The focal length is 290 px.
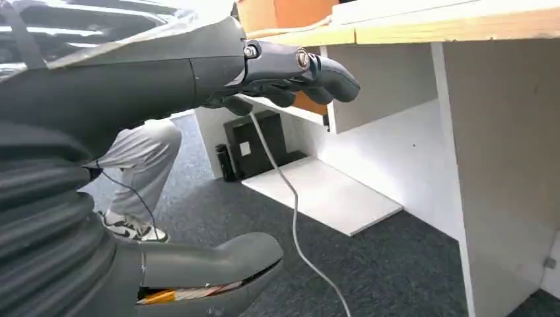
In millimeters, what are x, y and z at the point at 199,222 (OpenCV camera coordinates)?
(-364, 286, 1313)

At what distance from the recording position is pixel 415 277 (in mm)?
840

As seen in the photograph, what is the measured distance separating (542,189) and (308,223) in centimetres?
72.3

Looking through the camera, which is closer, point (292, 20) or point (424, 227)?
point (292, 20)

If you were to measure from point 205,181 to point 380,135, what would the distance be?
104.1cm

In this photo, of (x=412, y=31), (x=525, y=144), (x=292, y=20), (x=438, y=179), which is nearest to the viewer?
(x=412, y=31)

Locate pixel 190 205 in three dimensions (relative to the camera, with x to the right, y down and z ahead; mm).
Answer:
(-455, 232, 1471)

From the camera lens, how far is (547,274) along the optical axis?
2.386ft

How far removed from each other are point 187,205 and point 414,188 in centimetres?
106.3

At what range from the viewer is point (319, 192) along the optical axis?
4.455 ft

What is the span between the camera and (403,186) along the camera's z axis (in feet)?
3.64

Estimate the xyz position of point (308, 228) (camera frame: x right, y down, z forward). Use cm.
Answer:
(11.0, 26.2, 110.0)

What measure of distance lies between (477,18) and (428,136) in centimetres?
86.2

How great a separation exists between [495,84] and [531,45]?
0.264 ft

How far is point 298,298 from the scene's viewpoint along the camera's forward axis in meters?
0.83

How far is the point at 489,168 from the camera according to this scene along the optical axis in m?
0.44

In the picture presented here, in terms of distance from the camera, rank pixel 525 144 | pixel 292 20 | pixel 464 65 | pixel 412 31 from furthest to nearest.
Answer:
pixel 292 20, pixel 525 144, pixel 464 65, pixel 412 31

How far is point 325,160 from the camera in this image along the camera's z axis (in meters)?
1.60

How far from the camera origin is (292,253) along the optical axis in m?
1.01

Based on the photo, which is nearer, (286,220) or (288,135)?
(286,220)

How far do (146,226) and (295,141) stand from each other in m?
1.05

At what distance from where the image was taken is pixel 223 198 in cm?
147.7

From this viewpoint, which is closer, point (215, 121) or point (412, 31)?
point (412, 31)
